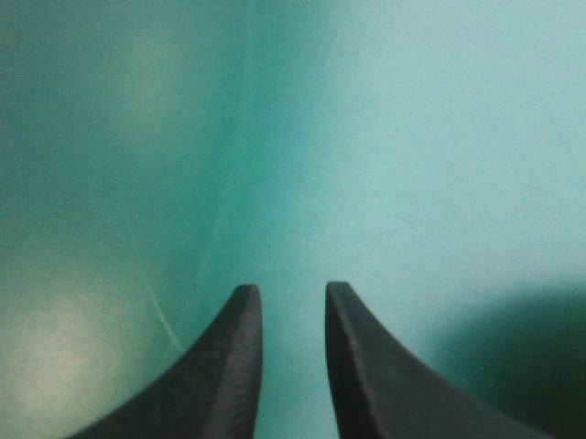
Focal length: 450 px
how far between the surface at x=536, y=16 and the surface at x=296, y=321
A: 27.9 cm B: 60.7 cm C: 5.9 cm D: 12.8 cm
A
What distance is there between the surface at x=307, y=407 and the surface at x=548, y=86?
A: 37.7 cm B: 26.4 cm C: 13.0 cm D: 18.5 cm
B
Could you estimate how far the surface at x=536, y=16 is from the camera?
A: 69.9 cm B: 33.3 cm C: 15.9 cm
B
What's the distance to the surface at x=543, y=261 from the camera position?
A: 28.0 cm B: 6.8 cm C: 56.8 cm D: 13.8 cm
A
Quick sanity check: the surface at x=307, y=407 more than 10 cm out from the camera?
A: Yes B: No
A
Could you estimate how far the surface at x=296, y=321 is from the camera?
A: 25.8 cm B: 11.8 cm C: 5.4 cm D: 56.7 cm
A
